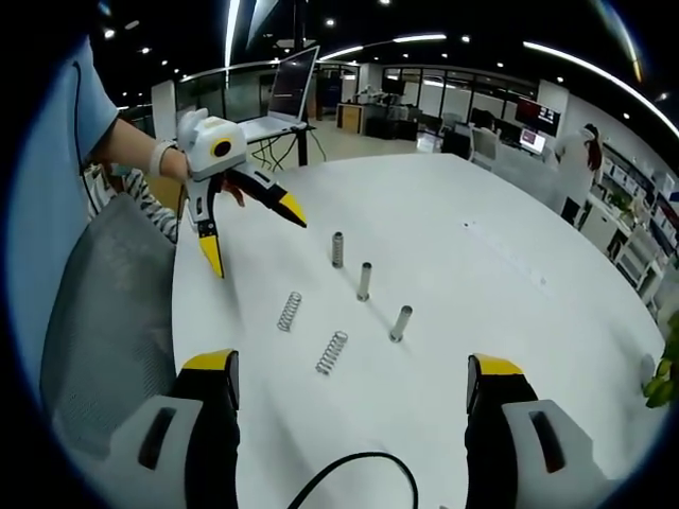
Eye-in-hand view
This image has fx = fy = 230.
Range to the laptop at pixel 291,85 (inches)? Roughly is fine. That's 21 in.
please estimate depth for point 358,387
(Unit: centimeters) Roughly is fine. Around 21 cm.
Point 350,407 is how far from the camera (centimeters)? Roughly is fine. Close to 19 cm.
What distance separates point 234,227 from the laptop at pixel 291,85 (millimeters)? Roughly 485 mm.
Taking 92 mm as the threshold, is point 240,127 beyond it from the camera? Yes.
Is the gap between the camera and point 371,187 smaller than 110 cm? Yes.
